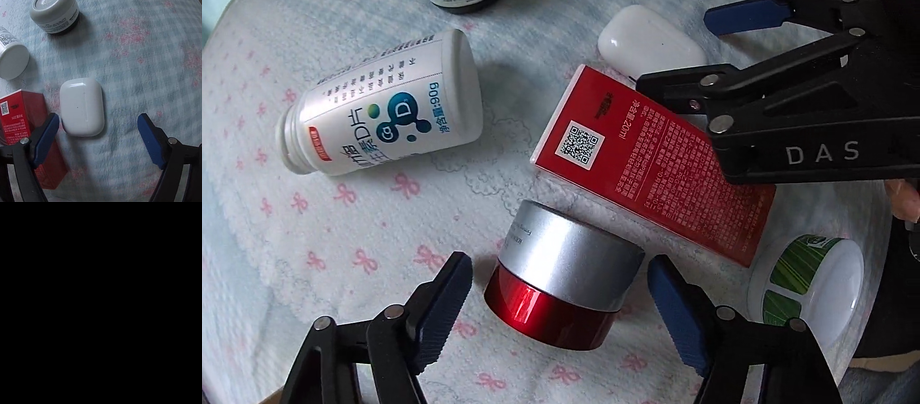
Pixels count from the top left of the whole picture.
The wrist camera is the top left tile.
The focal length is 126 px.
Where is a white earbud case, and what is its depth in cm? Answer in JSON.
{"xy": [82, 107], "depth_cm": 11.8}
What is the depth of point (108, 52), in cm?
13.3
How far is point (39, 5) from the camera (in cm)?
10.7
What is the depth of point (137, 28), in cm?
13.3
